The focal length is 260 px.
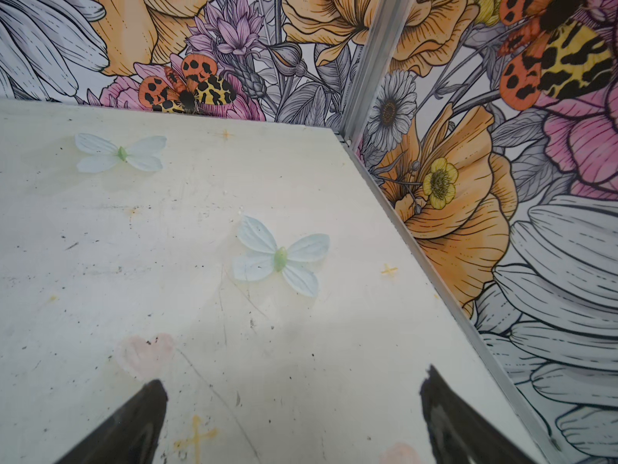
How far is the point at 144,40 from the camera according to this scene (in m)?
0.372

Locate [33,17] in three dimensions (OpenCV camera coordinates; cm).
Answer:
(-35.0, -25.5, 32.2)

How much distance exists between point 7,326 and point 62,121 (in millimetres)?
280

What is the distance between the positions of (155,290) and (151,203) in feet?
0.343

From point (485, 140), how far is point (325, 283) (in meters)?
0.246

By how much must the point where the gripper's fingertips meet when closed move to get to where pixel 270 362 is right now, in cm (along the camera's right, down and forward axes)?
(-2.4, 4.1, 10.5)

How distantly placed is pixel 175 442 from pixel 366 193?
335 millimetres

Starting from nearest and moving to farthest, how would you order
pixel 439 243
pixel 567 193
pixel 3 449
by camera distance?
pixel 3 449 → pixel 567 193 → pixel 439 243

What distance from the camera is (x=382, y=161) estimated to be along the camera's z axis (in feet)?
1.604

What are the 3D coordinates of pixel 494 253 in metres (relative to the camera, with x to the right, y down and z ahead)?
(0.213, 0.023, 0.311)

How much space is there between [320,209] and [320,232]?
3.8cm

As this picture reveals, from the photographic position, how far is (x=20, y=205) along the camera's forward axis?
23.2 centimetres

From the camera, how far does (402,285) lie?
283 mm

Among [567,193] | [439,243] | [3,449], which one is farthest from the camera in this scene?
[439,243]

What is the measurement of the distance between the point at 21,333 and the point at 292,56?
1.552 ft

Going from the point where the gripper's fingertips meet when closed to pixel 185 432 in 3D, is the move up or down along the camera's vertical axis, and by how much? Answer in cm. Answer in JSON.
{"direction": "down", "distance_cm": 6.4}

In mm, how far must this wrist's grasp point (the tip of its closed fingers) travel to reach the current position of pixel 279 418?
106

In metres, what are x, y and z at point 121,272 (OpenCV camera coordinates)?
(-0.162, 0.032, 0.213)

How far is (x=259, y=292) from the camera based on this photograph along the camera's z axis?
0.234 meters

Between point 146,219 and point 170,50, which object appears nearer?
point 146,219

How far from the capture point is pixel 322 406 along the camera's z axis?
0.608ft

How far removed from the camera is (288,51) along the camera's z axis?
0.440 metres

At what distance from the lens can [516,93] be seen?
28.9cm

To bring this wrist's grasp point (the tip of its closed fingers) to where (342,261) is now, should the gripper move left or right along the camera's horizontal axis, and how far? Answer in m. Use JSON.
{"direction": "right", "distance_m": 0.041}

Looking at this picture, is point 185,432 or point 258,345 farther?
point 258,345

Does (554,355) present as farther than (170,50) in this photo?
No

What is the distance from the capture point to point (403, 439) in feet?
0.607
